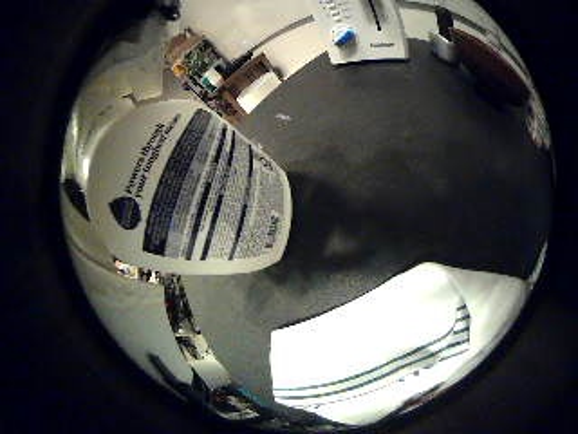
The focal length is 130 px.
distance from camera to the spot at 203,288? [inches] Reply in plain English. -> The range from the camera to the spot at 203,288 is 5.4 in.
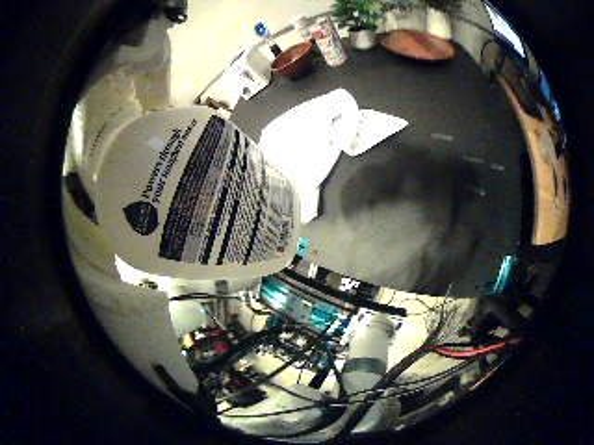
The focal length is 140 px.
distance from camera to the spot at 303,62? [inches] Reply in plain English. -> The range from the camera to the spot at 303,62 is 14.7 in.
